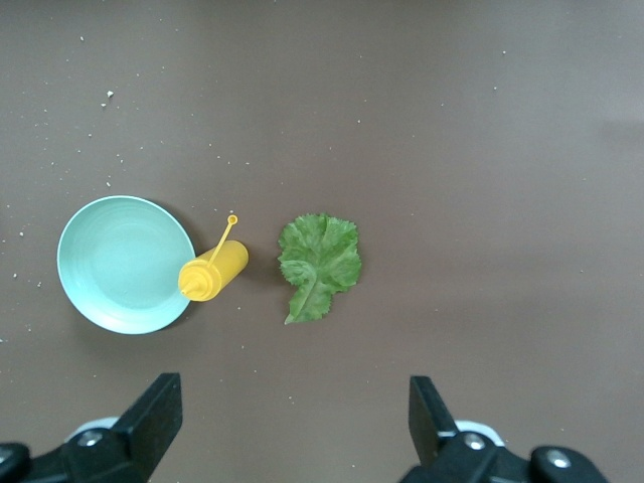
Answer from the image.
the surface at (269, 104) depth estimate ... 526 millimeters
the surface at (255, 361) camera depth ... 587 millimeters
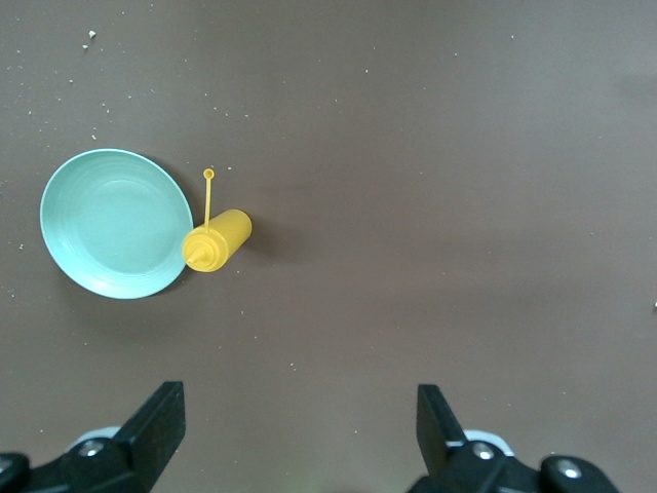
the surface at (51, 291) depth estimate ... 561 millimeters
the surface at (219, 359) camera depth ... 587 millimeters
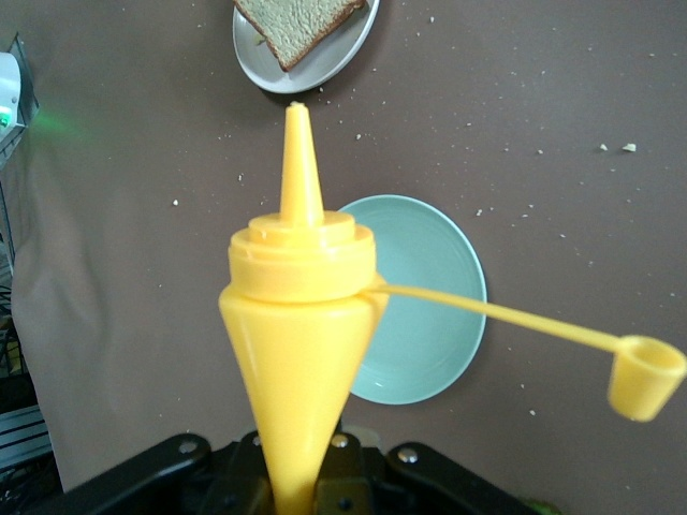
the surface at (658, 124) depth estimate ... 311 millimeters
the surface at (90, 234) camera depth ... 696 millimeters
